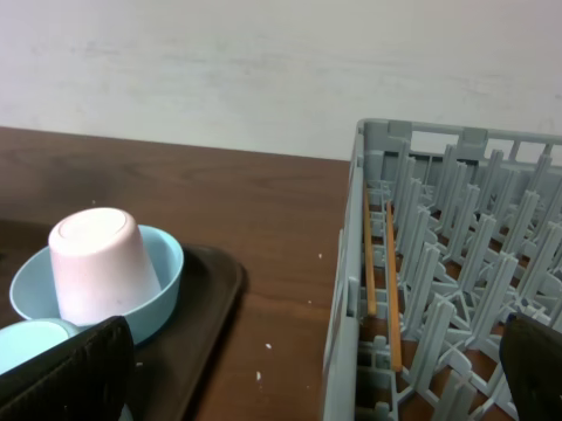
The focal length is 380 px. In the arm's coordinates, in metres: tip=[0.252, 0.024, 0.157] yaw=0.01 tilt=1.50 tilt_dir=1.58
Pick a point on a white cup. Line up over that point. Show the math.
White cup: pixel (102, 264)
Spot straight below the gripper: below the image
Gap right in the image ~ -0.134 m
Gap up in the image ~ 0.133 m
Image right, in the arm's axes = (cos(yaw), sin(yaw)) = (cos(0.01), sin(0.01)) = (1.000, 0.010)
Image up, in the arm's axes = (-sin(yaw), cos(yaw)) = (-0.010, 1.000)
Move = gap right * image right + gap up * image up = -0.134 * (1.000, 0.010) + 0.133 * (-0.010, 1.000) = (-0.135, 0.132) m
Target = tip + move = (0.252, 0.024) + (-0.135, 0.132) = (0.117, 0.156) m
Length of the move = sqrt((-0.135)**2 + 0.132**2) = 0.189 m
Lined up to begin with (within 0.02 m)? 0.189 >= 0.02, so no
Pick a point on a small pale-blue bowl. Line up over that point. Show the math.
Small pale-blue bowl: pixel (32, 288)
Spot straight below the gripper: below the image
Gap right in the image ~ -0.201 m
Gap up in the image ~ 0.147 m
Image right, in the arm's axes = (cos(yaw), sin(yaw)) = (cos(0.01), sin(0.01)) = (1.000, 0.010)
Image up, in the arm's axes = (-sin(yaw), cos(yaw)) = (-0.010, 1.000)
Move = gap right * image right + gap up * image up = -0.201 * (1.000, 0.010) + 0.147 * (-0.010, 1.000) = (-0.202, 0.145) m
Target = tip + move = (0.252, 0.024) + (-0.202, 0.145) = (0.050, 0.169) m
Length of the move = sqrt((-0.202)**2 + 0.145**2) = 0.249 m
Lined up to begin with (within 0.02 m)? 0.249 >= 0.02, so no
